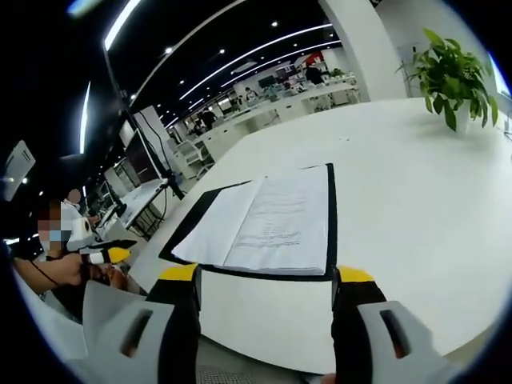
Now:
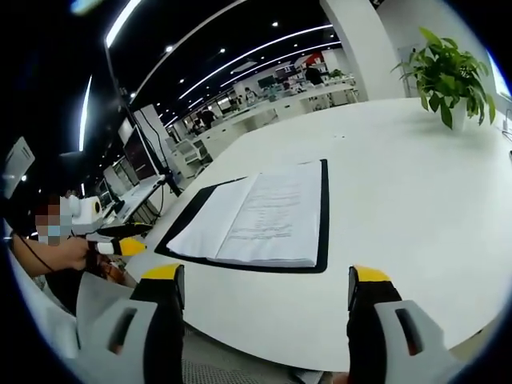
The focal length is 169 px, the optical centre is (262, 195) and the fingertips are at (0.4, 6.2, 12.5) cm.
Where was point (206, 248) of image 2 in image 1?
[212, 255]
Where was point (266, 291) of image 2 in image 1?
[275, 299]
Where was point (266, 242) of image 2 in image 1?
[274, 250]
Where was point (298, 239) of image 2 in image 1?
[307, 247]
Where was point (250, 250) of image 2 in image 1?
[259, 257]
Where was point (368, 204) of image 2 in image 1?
[374, 210]
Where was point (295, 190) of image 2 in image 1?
[302, 195]
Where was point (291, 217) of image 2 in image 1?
[299, 224]
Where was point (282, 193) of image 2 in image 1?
[288, 199]
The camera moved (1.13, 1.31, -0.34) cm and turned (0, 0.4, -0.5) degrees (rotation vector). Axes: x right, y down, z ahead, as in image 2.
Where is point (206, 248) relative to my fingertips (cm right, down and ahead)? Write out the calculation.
Match in image 1: (212, 255)
Lens distortion: small
Corrected for the turn = (212, 255) rotated by (0, -0.4, 0.5) degrees = (210, 255)
Disparity in y = 255 - 248 = 7 px, too small to triangulate
Depth ~ 33.2 cm
Right of the camera ~ -12.0 cm
Down from the camera ~ 11.2 cm
From the fingertips = (right, down, depth) - fingertips = (-12.0, 11.2, 33.2) - (0.4, 6.2, 12.5) = (-12.4, 5.0, 20.7) cm
Between the fingers? no
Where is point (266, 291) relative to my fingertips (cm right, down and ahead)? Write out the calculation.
Match in image 1: (275, 299)
Lens distortion: too large to triangulate
Depth ~ 21.2 cm
Right of the camera ~ 0.6 cm
Down from the camera ~ 13.6 cm
From the fingertips = (right, down, depth) - fingertips = (0.6, 13.6, 21.2) - (0.4, 6.2, 12.5) = (0.2, 7.4, 8.7) cm
Between the fingers? no
